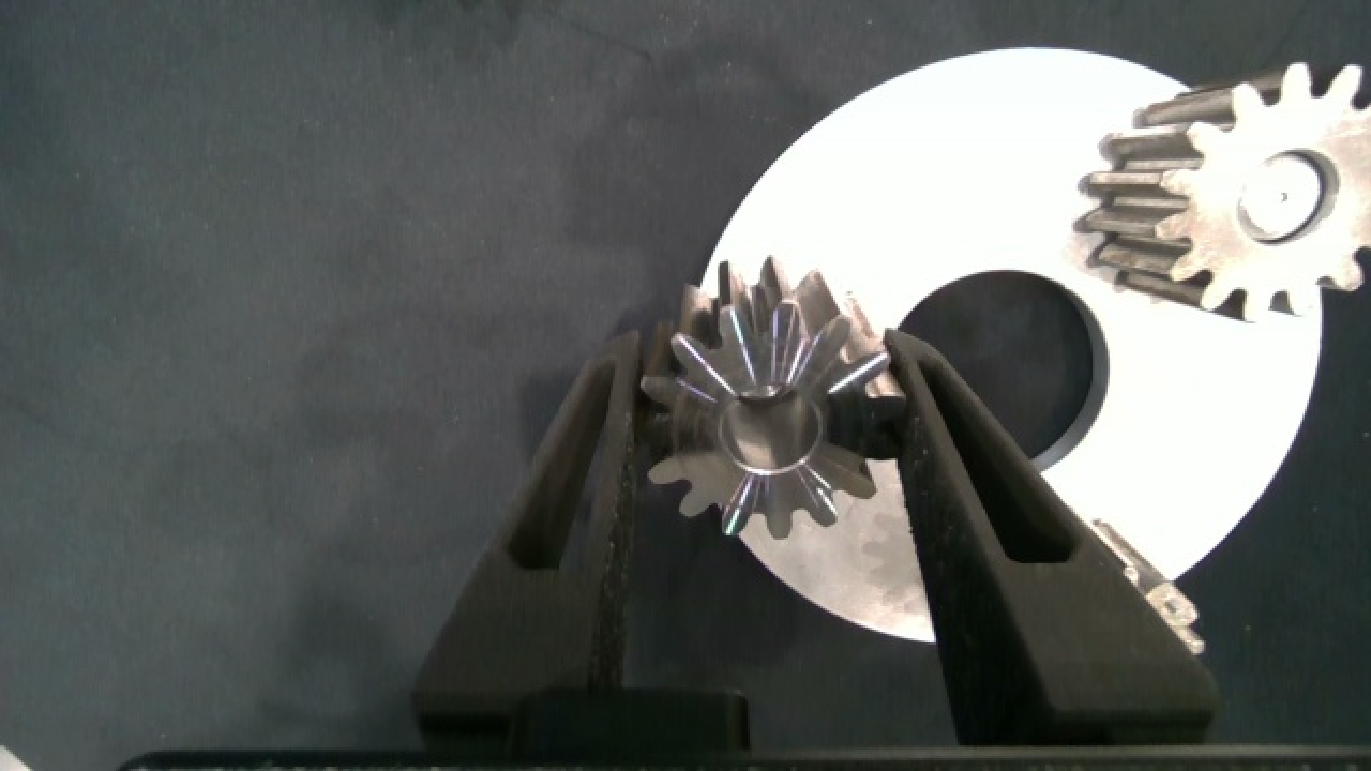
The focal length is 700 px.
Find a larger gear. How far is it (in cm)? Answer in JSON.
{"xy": [1234, 185], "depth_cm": 11.4}
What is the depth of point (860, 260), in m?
0.149
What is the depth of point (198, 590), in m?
0.197
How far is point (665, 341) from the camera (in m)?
0.119
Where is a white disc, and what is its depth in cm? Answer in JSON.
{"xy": [922, 195], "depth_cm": 14.4}
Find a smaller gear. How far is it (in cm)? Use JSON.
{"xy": [759, 461], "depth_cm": 10.9}
